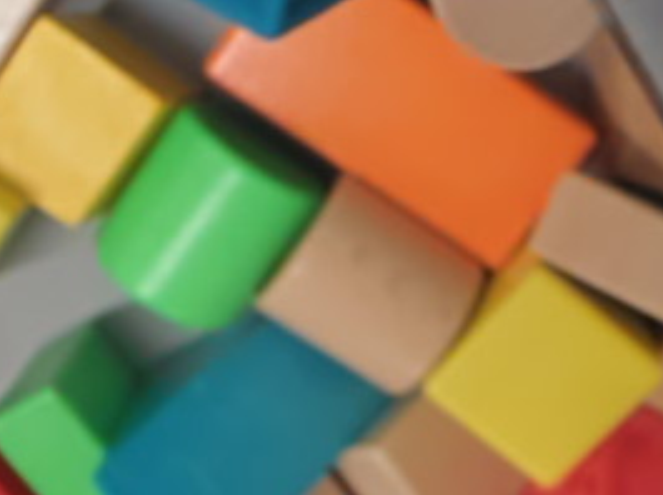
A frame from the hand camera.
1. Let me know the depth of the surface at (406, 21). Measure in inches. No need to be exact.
12 in
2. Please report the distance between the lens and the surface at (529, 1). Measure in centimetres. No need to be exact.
28 cm
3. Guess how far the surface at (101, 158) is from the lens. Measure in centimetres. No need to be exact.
31 cm
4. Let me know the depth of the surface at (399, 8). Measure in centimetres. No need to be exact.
31 cm
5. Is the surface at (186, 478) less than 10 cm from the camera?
no
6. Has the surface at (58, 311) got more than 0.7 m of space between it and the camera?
no
